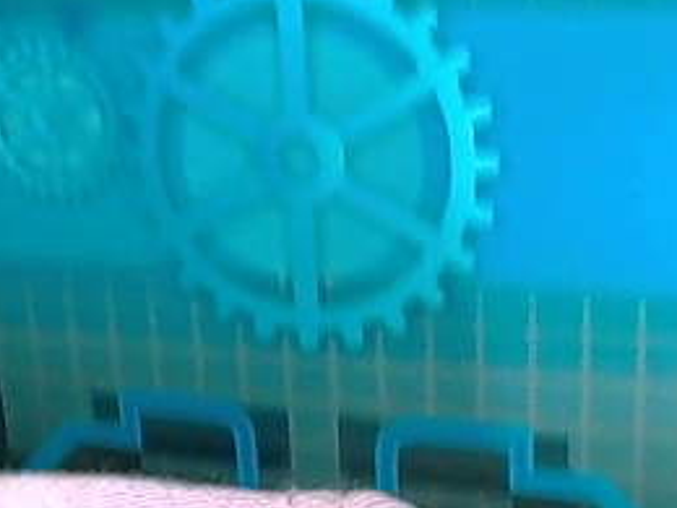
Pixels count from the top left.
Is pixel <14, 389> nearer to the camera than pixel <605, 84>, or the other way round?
pixel <605, 84>

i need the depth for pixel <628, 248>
about 0.669m

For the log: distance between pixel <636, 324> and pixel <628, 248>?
about 0.053m

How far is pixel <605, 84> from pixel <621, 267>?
about 0.123m

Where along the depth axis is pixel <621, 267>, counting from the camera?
about 0.674m

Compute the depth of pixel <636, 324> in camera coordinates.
about 0.681m

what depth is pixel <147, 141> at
about 0.770m

